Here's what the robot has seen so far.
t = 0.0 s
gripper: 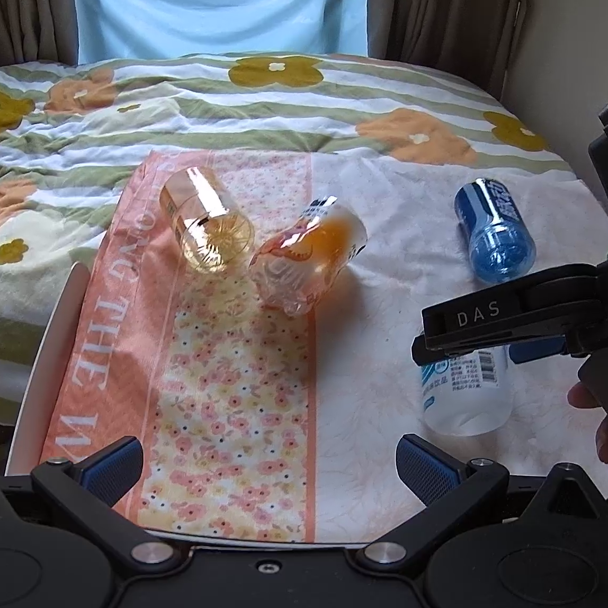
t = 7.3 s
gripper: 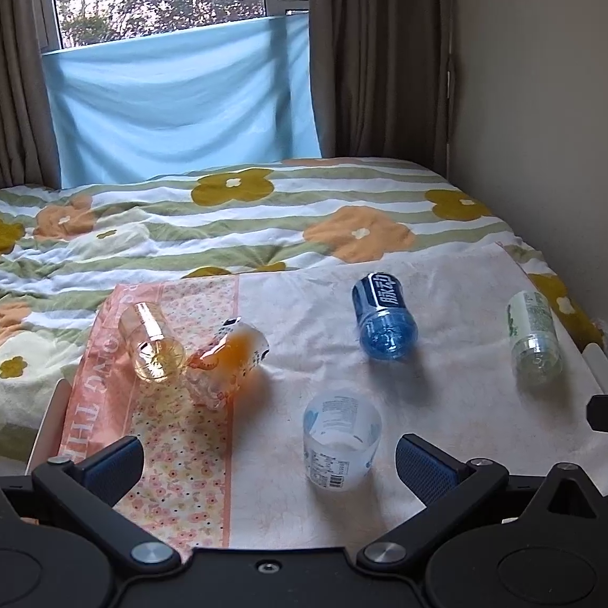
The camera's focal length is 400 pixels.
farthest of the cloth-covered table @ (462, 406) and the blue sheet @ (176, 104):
blue sheet
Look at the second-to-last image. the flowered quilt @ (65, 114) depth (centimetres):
85.1
